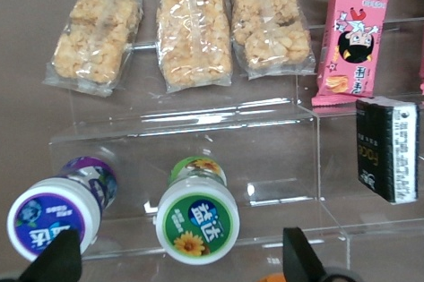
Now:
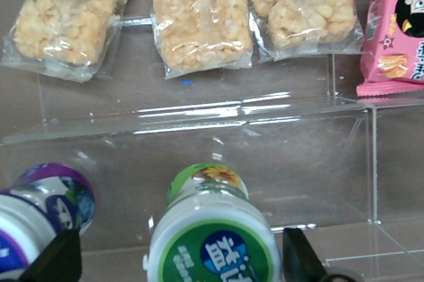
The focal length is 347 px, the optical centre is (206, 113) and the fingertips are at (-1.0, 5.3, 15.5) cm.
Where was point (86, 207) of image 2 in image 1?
[111, 187]
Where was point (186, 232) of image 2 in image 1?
[179, 200]
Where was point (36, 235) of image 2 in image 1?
[87, 203]
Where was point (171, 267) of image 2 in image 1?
[170, 222]
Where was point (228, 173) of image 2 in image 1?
[211, 163]
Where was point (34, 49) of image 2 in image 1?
[69, 71]
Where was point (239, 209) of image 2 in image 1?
[212, 187]
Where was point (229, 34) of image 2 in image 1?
[214, 60]
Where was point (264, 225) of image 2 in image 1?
[229, 197]
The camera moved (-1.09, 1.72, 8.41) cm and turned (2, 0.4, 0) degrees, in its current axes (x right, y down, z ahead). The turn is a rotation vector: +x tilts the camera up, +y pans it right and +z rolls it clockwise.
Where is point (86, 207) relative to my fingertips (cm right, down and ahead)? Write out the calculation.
Match in image 1: (111, 187)
Lens distortion: small
Corrected for the turn = (111, 187) rotated by (-2, -0.4, 0) degrees = (108, 200)
Disparity in x = 108 - 86 = 22 px
Pixels from centre = 108 - 206 = -98 px
Depth = (focal length · move right - pixels from centre · move ahead) / disparity = (347 · (-1.09) - (-98) · 8.41) / 22 = (-378.23 - (-824.18)) / 22 = 445.95 / 22 = 20.3 cm
Right of the camera = (x - centre x) · depth / focal length = (86 - 206) · 20.3 / 347 = -7.0 cm
Down from the camera = (y - centre y) · depth / focal length = (207 - 113) · 20.3 / 347 = 5.5 cm
From the fingertips = (right, down, depth) - fingertips = (-7.0, 5.5, 20.3) - (-1.0, 5.3, 15.5) = (-6.0, 0.2, 4.8) cm
Between the fingers? no
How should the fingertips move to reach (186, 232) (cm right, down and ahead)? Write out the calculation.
Match in image 1: (179, 200)
Lens distortion: small
Corrected for the turn = (179, 200) rotated by (-2, -0.4, 0) degrees = (176, 213)
Disparity in y = 213 - 232 = -19 px
Pixels from centre = 213 - 113 = 100 px
Depth = (focal length · move down - pixels from centre · move ahead) / disparity = (347 · 1.72 - 100 · 8.41) / (-19) = (596.84 - 841) / (-19) = -244.16 / (-19) = 12.9 cm
Right of the camera = (x - centre x) · depth / focal length = (186 - 206) · 12.9 / 347 = -0.7 cm
Down from the camera = (y - centre y) · depth / focal length = (232 - 113) · 12.9 / 347 = 4.4 cm
From the fingertips = (right, down, depth) - fingertips = (-0.7, 4.4, 12.9) - (-1.0, 5.3, 15.5) = (0.3, -0.9, -2.6) cm
Between the fingers? maybe
